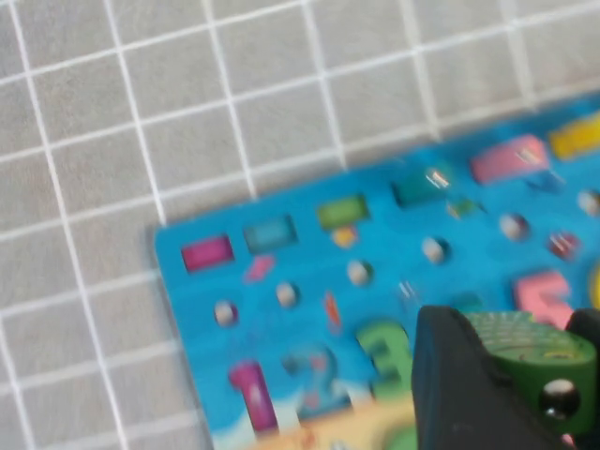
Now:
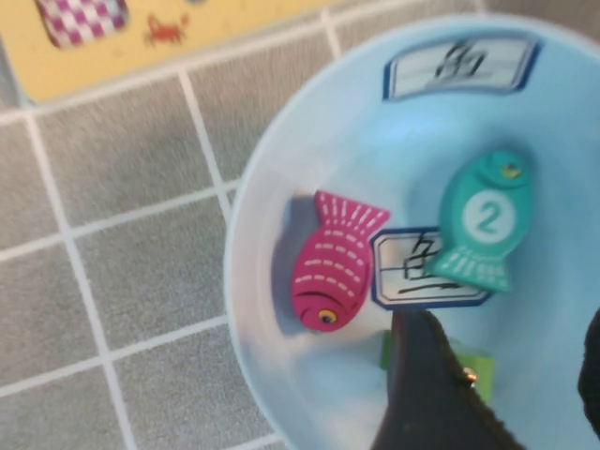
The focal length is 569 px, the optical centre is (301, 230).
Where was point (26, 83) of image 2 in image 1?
out of view
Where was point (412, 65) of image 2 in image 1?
out of view
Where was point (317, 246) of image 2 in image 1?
out of view
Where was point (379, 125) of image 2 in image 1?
out of view
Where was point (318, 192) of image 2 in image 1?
out of view
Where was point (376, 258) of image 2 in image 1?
out of view
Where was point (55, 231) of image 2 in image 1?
out of view
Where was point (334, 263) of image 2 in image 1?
out of view
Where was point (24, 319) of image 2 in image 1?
out of view
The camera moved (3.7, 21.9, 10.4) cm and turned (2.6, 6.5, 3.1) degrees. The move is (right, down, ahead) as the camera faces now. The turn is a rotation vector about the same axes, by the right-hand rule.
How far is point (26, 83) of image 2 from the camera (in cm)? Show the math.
In image 1: out of view, so can't triangulate
Depth ≈ 17.0 cm
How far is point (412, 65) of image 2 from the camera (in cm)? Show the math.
In image 1: out of view, so can't triangulate
Depth ≈ 14.5 cm
